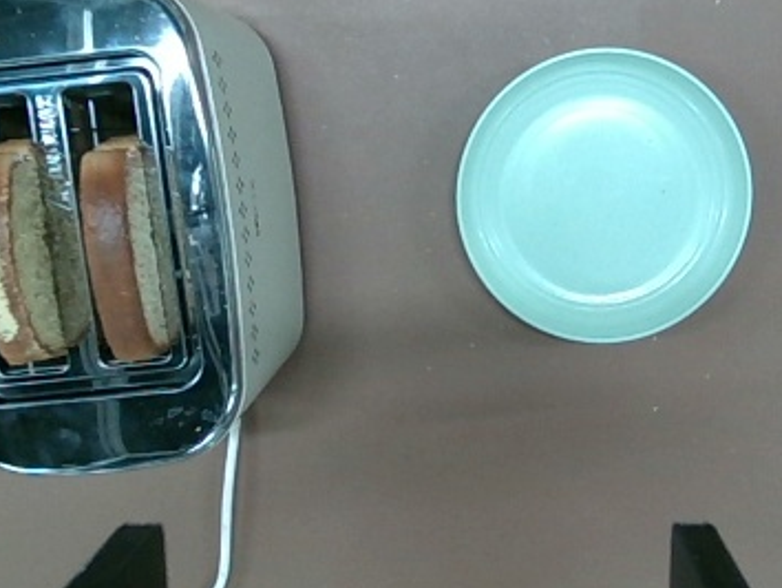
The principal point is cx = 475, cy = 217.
<question>Taking the camera as the origin, where is the crusty bread slice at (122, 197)? Express it as x, y, z in inches along x right, y down, z forward.</question>
<answer>(-6.2, -0.3, 14.9)</answer>
